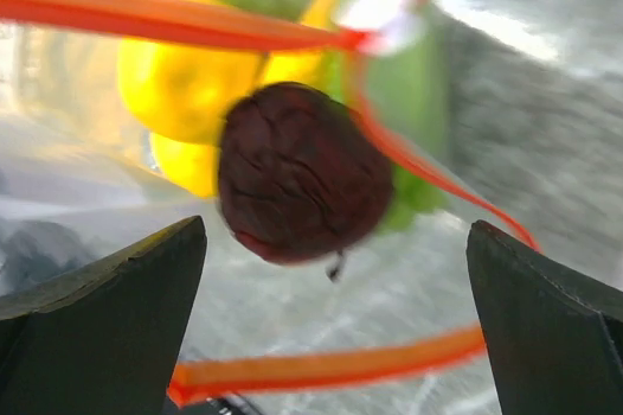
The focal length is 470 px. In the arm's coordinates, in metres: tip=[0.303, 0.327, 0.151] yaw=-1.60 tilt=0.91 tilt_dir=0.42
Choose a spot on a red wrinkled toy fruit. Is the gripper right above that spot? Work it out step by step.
Red wrinkled toy fruit: at (304, 184)
Going straight down, the gripper lands at: (369, 218)
Gap right in the picture ≈ -0.017 m
Gap up in the picture ≈ 0.012 m
Picture right, in the arm's axes = (cos(yaw), sin(yaw)) = (cos(-1.60), sin(-1.60)) = (-0.029, -1.000)
Picture up, in the arm's axes = (-sin(yaw), cos(yaw)) = (1.000, -0.029)
Move = gap right × picture right + gap up × picture up = -0.017 × (-0.029, -1.000) + 0.012 × (1.000, -0.029) = (0.012, 0.017) m
Target = tip + move = (0.303, 0.327) + (0.012, 0.017) = (0.315, 0.344) m
Distance to move = √(0.012² + 0.017²) = 0.021 m
Lined up (within 0.02 m)? 0.021 ≥ 0.02, so no
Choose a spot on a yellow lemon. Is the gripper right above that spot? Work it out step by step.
Yellow lemon: at (180, 89)
Going straight down, the gripper lands at: (369, 218)
Gap right in the picture ≈ -0.107 m
Gap up in the picture ≈ 0.052 m
Picture right, in the arm's axes = (cos(yaw), sin(yaw)) = (cos(-1.60), sin(-1.60)) = (-0.029, -1.000)
Picture up, in the arm's axes = (-sin(yaw), cos(yaw)) = (1.000, -0.029)
Move = gap right × picture right + gap up × picture up = -0.107 × (-0.029, -1.000) + 0.052 × (1.000, -0.029) = (0.055, 0.105) m
Target = tip + move = (0.303, 0.327) + (0.055, 0.105) = (0.358, 0.432) m
Distance to move = √(0.055² + 0.105²) = 0.119 m
Lined up (within 0.02 m)? 0.119 ≥ 0.02, so no
